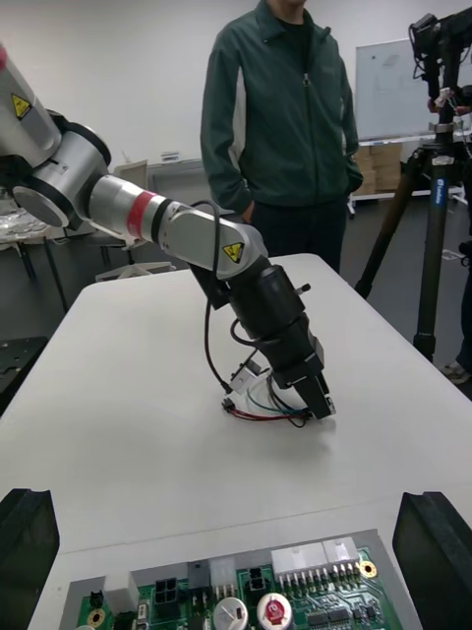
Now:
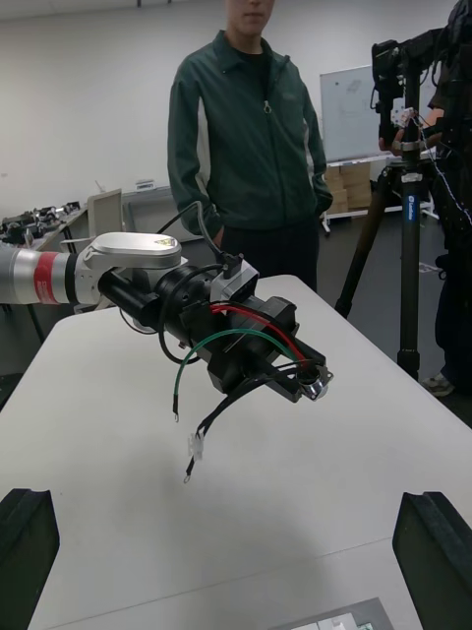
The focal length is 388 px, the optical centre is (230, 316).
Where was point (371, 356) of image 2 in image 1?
[387, 336]
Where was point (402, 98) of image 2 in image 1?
[440, 78]
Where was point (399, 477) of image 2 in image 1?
[405, 447]
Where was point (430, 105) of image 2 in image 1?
[468, 86]
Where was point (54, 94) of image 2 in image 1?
[84, 60]
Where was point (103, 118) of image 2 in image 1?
[132, 87]
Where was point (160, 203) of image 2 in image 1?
[185, 176]
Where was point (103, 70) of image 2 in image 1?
[134, 36]
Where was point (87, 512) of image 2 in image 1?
[114, 458]
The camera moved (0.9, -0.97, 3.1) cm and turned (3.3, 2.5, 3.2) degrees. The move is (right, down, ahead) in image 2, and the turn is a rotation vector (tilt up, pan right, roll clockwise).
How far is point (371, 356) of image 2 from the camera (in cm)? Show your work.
Same point in image 1: (387, 336)
Lens distortion: small
Without the rotation = (387, 336) rotated by (-3.3, -2.5, -3.2) degrees = (370, 350)
Disparity in y = 350 − 356 = -6 px, too small to triangulate
Depth by eye ≈ 70.3 cm
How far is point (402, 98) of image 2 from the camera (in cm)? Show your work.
Same point in image 1: (440, 78)
Lens distortion: small
Without the rotation = (440, 78) rotated by (-3.3, -2.5, -3.2) degrees = (400, 102)
Disparity in y = 102 − 98 = 4 px, too small to triangulate
Depth by eye ≈ 89.7 cm
